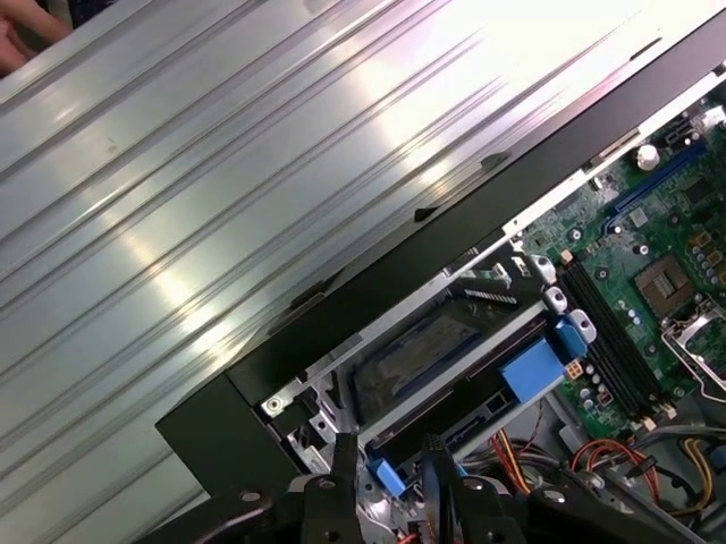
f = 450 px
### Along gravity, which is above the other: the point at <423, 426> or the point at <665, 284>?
the point at <423, 426>

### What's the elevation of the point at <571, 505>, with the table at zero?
about 26.6 cm

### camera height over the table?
about 36.0 cm

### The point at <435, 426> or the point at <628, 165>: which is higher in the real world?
the point at <435, 426>

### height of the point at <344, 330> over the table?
about 17.7 cm

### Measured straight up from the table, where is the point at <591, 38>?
about 0.0 cm

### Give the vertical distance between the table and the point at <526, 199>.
about 17.6 cm

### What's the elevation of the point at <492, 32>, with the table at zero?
about 0.0 cm

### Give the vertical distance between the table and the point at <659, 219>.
about 1.9 cm

